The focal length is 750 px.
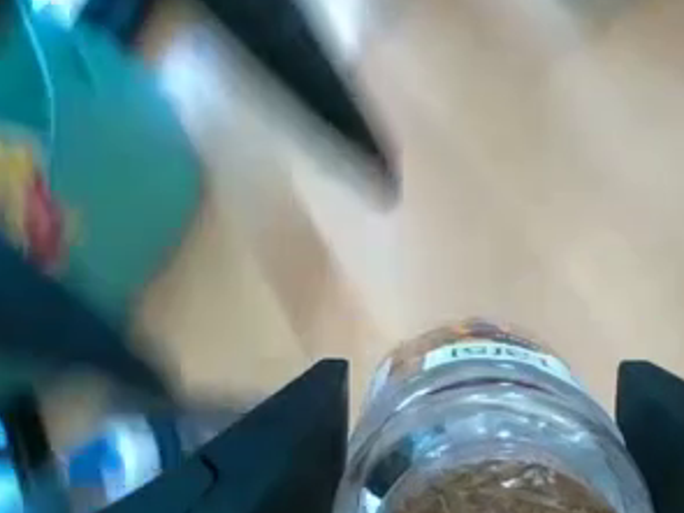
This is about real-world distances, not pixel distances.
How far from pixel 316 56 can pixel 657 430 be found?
0.09 meters

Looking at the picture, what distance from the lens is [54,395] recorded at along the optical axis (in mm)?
584

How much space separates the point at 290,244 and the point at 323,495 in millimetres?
369

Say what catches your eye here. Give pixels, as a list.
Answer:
- small glass jar (490, 511)

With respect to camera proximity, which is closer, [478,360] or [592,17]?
[478,360]

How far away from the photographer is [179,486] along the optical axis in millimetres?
69

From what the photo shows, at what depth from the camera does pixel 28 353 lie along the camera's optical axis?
0.17m

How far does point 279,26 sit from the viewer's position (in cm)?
13.1

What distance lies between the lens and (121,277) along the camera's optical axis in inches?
20.03

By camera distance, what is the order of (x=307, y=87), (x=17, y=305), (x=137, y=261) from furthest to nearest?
(x=137, y=261), (x=17, y=305), (x=307, y=87)

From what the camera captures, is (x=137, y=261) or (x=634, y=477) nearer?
(x=634, y=477)

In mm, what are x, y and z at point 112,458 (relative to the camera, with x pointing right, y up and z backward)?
(-105, -93, -356)

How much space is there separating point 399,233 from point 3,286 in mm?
253

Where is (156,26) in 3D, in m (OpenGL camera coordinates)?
(-0.140, 0.175, -0.586)

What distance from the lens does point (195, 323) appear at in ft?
1.63

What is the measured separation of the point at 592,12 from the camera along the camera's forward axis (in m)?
0.35

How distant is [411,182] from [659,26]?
0.473 ft

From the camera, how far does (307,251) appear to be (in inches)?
17.43
